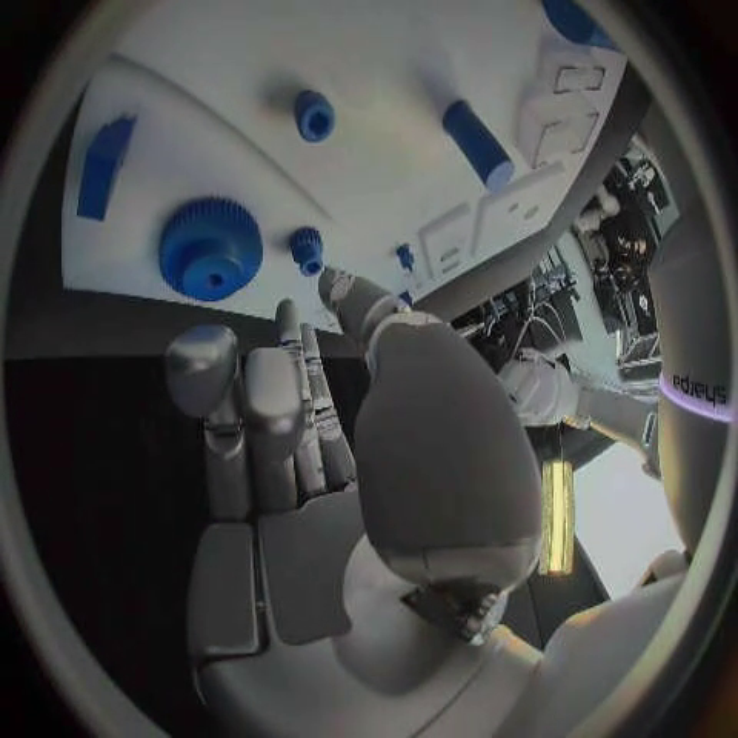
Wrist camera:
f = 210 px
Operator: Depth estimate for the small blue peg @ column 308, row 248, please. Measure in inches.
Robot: Close to 4.8 inches.
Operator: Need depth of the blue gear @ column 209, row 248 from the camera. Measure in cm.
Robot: About 7.8 centimetres.
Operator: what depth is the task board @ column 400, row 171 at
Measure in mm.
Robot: It's about 104 millimetres away.
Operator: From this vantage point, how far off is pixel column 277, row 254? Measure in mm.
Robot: It's about 132 millimetres away.
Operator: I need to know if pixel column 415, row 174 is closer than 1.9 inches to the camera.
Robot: No
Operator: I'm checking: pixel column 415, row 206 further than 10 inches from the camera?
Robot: No
